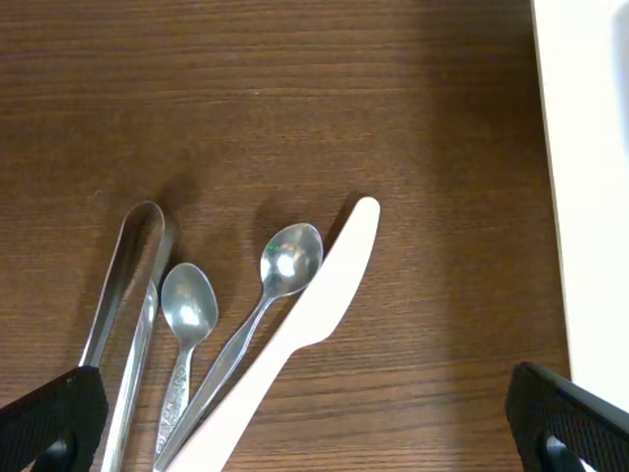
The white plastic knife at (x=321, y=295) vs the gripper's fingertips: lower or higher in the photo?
higher

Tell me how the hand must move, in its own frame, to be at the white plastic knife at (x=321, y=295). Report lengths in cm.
right 0.7 cm; down 4.5 cm; forward 10.4 cm

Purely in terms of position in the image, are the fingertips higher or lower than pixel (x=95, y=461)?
higher

